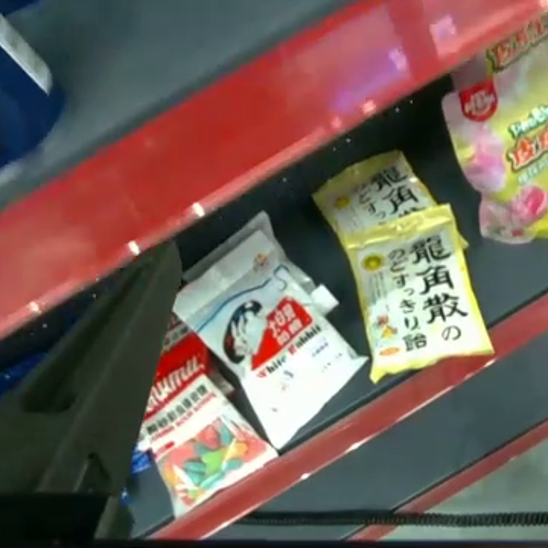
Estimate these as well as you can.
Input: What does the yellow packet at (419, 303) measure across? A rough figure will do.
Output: 0.12 m
